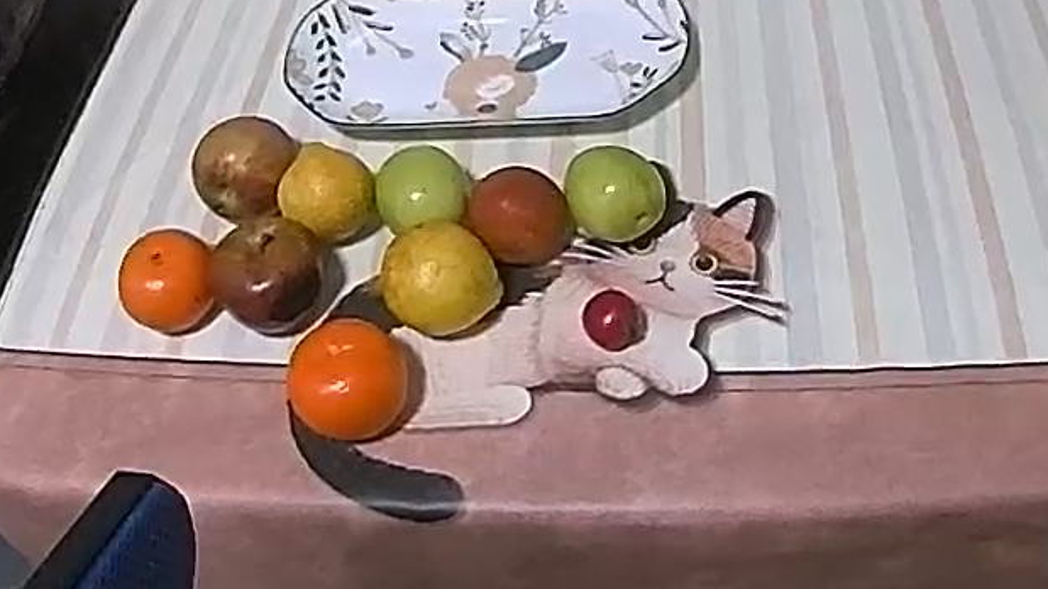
Numbering the items starting from the image's right edge, which gets number 1, the yellow fruit at (441, 281) or the small red fruit at (610, 319)?
the small red fruit
Is this statement false or true: the oval patterned plate at (478, 44) is larger than the yellow fruit at (441, 281) in real life?
true
From the camera's view, a person staring at the yellow fruit at (441, 281) hears 'look at the small red fruit at (610, 319)'. Which way do they turn, right or left?
right
